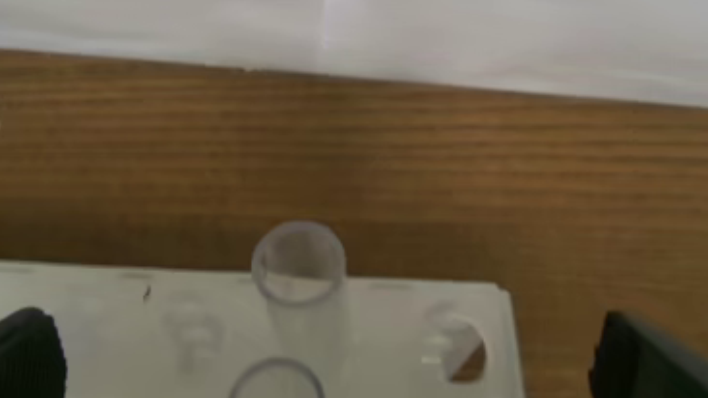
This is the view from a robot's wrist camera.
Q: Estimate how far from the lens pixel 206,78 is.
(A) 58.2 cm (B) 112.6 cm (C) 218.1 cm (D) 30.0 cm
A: (D)
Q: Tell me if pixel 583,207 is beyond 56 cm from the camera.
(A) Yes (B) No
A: (B)
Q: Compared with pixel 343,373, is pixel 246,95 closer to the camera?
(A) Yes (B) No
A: (B)
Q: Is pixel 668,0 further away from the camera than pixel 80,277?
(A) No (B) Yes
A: (B)
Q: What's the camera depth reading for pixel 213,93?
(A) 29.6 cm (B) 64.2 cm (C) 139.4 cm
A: (A)
